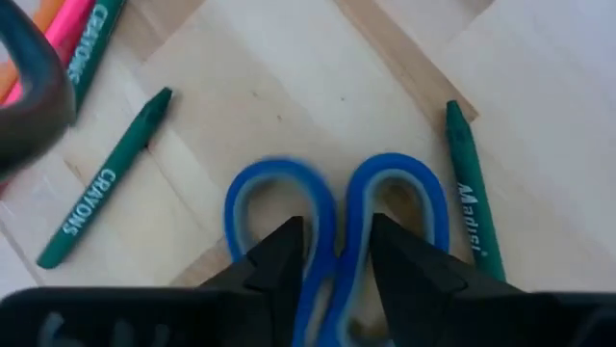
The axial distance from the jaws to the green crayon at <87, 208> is 6 millimetres.
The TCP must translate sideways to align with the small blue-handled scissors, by 14 millimetres to the right.
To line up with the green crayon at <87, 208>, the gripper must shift left.
